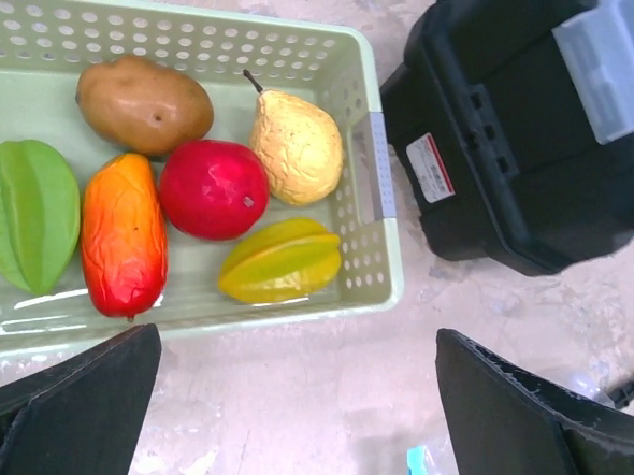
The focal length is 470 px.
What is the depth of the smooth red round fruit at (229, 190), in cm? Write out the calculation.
Physical span ≈ 7.2 cm
Edge pixels: (159, 190), (268, 190)
Apparent span = 268 − 159 = 109 px
Depth = focal length × physical span ÷ apparent span = 470 × 7.2 ÷ 109 = 31.0 cm
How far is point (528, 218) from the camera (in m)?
0.321
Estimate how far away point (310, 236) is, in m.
0.333
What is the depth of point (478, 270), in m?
0.461
